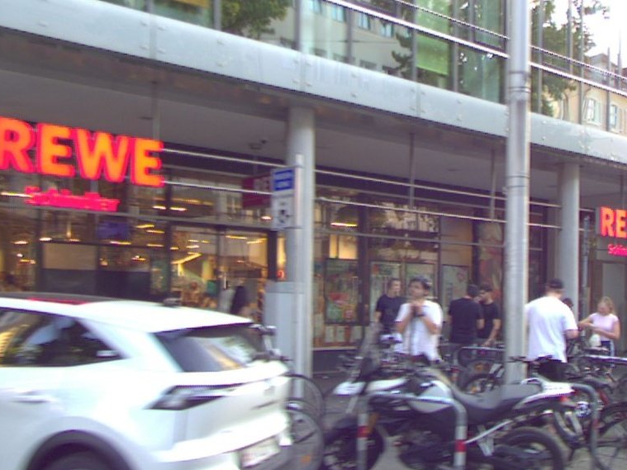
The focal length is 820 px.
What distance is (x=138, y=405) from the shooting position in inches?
189

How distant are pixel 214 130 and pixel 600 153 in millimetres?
7279

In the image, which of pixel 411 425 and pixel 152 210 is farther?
pixel 152 210

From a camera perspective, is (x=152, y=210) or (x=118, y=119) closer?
(x=118, y=119)

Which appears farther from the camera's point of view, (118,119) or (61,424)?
(118,119)

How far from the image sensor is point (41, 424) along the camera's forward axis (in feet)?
16.3

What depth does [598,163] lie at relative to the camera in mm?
15963

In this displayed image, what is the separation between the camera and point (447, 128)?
42.4ft

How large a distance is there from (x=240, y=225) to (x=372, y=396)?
26.9 ft

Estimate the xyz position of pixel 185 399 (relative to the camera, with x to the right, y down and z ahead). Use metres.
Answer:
(-0.76, 0.94, 4.82)

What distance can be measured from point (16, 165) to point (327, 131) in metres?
5.15

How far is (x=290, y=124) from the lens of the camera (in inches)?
453

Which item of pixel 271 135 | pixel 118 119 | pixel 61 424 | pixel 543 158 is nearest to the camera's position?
pixel 61 424

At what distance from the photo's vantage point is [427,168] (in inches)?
637

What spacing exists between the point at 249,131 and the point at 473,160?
460 cm

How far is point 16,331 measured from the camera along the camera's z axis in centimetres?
521

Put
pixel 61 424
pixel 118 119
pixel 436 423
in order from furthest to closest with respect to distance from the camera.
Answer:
pixel 118 119
pixel 436 423
pixel 61 424

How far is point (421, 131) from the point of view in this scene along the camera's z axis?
13431mm

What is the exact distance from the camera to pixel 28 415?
5.01m

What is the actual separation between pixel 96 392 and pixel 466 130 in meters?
9.30

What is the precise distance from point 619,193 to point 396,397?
13.7 metres

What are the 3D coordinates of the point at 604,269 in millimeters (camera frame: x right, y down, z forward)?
(7634, 880, 21282)

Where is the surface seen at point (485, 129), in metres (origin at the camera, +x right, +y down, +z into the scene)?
(2.77, -1.63, 13.24)
